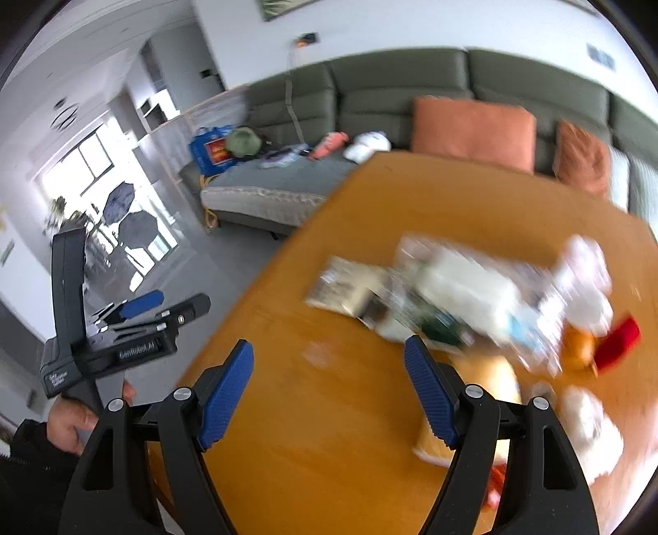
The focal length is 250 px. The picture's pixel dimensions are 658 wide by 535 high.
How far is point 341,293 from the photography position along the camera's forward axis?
0.932 feet

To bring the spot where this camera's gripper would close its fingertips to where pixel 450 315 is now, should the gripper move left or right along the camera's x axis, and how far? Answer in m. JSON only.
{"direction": "right", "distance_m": 0.104}

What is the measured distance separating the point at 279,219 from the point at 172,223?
6.441ft

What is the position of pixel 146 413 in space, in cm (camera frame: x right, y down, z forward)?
(-6.4, 4.7, 6.1)

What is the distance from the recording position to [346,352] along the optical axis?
0.25m

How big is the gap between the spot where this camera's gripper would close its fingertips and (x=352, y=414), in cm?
12.0

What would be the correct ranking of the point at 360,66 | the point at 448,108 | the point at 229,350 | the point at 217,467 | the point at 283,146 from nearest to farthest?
the point at 217,467 < the point at 229,350 < the point at 448,108 < the point at 360,66 < the point at 283,146

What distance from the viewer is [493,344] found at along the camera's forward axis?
7.05 inches

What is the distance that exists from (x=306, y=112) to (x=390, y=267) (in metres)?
1.43

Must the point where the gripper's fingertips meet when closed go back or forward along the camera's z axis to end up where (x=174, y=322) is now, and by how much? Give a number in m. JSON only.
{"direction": "forward", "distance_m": 0.022}

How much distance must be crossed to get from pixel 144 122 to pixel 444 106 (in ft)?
15.21

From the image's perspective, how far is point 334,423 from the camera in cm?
20.6

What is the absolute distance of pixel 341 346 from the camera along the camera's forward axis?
10.14 inches

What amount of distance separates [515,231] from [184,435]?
0.42 metres

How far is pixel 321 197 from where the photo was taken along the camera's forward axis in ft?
3.14

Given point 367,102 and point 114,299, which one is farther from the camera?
point 114,299

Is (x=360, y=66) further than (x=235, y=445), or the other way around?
(x=360, y=66)

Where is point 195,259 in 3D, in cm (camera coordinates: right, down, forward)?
(-101.5, -14.7, 171.1)

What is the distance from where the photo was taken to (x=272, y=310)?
31.0 centimetres

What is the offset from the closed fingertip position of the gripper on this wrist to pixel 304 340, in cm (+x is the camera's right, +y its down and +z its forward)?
(-2.9, 3.1, 14.3)

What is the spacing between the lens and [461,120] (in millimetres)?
788

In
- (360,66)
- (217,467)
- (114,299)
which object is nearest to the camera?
(217,467)

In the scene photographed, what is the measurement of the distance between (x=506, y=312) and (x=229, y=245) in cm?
178.0

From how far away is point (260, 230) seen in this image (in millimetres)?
1687

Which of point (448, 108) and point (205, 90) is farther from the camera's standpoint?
point (205, 90)

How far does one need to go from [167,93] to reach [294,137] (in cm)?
256.8

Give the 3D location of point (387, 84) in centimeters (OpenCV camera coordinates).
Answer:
(30.0, -102.3, 101.1)
